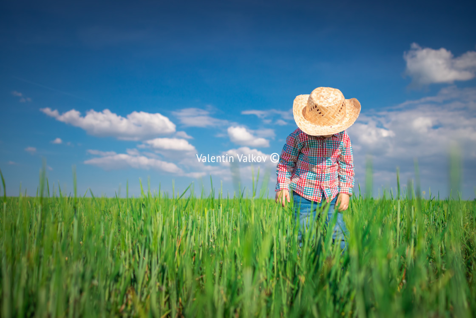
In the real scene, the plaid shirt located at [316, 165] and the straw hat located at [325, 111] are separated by 27 centimeters, point to point.
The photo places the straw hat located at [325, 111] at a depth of 153 centimeters.
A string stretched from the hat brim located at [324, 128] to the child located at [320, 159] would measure 18 centimeters.
